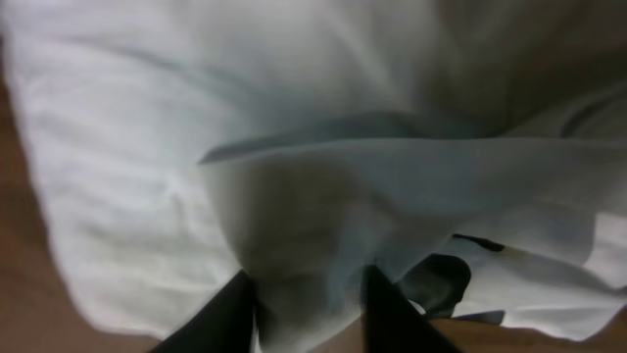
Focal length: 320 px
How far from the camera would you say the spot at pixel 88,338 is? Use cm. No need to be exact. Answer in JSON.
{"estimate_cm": 17}
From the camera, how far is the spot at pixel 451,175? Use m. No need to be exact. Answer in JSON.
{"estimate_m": 0.09}
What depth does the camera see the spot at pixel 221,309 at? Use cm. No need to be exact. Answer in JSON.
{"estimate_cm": 7}
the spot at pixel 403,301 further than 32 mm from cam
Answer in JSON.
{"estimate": true}
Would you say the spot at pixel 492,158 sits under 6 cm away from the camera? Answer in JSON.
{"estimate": false}
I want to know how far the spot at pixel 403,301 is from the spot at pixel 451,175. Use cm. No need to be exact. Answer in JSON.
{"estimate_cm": 4}
